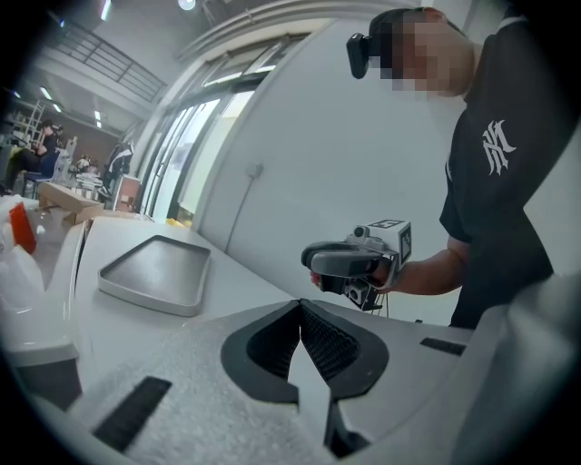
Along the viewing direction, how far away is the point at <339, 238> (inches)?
24.7 inches
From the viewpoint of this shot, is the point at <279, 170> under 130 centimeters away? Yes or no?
yes
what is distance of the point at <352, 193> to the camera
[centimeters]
62.2 centimeters
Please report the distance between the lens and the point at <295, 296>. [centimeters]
66.4 centimeters
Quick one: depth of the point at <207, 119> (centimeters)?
133.9 centimeters
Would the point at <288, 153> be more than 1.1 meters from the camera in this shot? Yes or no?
no
